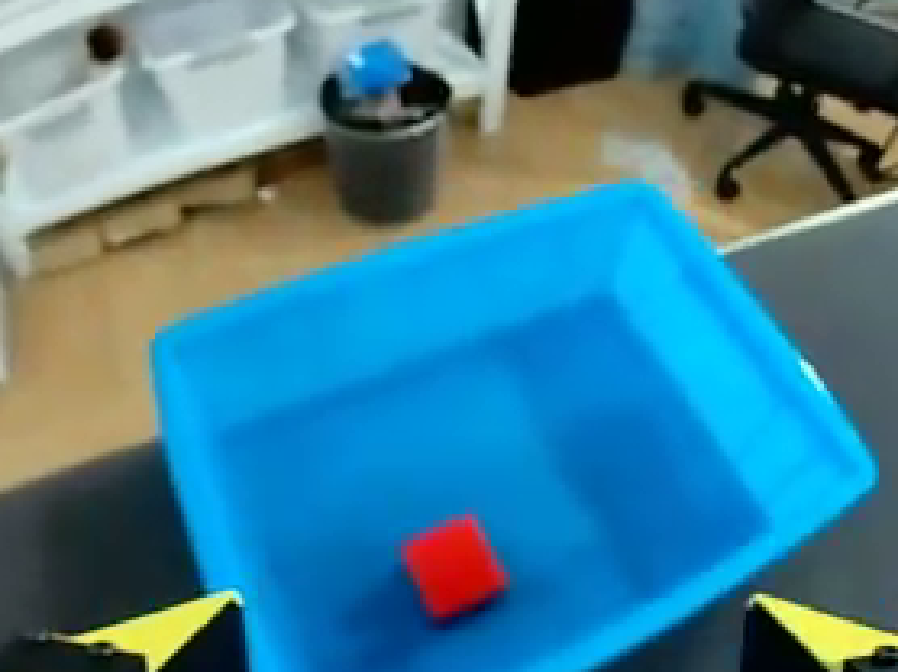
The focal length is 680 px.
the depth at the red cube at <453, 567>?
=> Somewhere near 9.3 in.
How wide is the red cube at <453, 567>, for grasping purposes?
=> It measures about 1.2 in.
